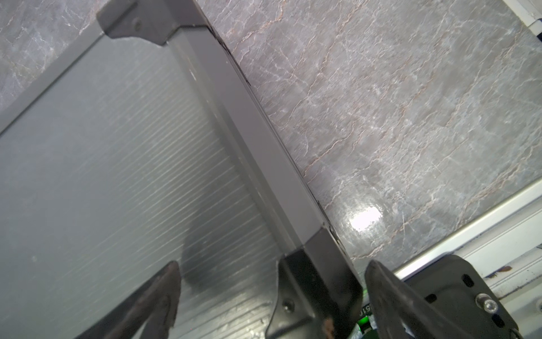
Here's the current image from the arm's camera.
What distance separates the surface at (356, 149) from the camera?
~0.179 meters
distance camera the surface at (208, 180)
~0.091 meters
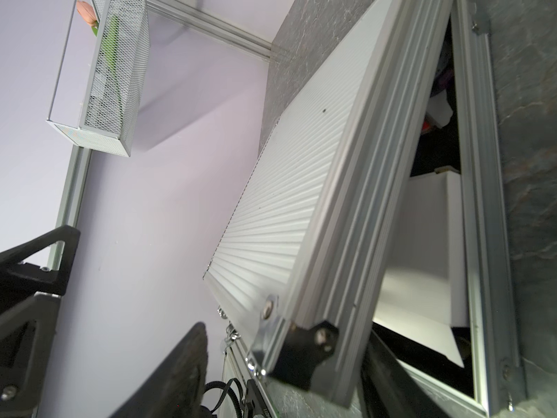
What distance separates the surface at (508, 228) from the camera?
~0.125 meters
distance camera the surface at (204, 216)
~0.605 meters
